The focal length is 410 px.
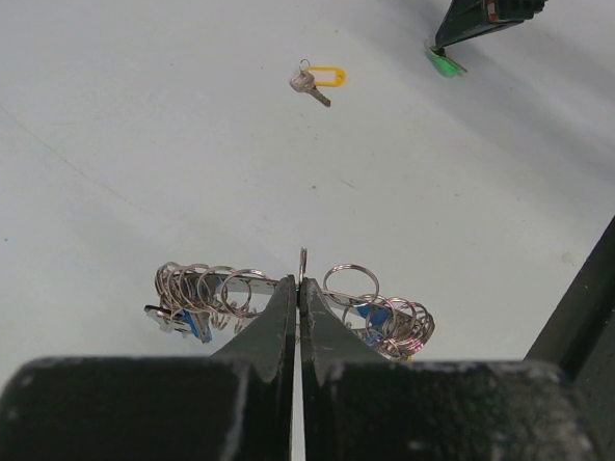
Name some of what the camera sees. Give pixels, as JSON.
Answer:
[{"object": "keyring", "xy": [199, 293]}]

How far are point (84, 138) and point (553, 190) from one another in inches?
19.30

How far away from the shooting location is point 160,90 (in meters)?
0.442

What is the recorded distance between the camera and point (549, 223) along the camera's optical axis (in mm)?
411

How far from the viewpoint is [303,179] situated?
41.2 cm

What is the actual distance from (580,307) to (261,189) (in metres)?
0.329

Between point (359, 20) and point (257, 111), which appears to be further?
point (359, 20)

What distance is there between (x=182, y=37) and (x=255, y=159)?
0.186 m

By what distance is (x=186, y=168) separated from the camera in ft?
1.339

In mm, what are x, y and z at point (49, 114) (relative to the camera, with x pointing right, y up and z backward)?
(-272, 122, -423)

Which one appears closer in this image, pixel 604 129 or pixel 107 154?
pixel 107 154

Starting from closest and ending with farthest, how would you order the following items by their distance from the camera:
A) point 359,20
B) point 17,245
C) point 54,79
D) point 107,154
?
point 17,245, point 107,154, point 54,79, point 359,20

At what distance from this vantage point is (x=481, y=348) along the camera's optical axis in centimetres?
36.0

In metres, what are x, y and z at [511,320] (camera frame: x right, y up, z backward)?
(0.188, -0.083, -0.372)

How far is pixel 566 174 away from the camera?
435 millimetres

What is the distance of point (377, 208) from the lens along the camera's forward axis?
1.327ft

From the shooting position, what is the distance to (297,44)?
47.8 centimetres

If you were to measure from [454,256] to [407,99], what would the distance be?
187 mm
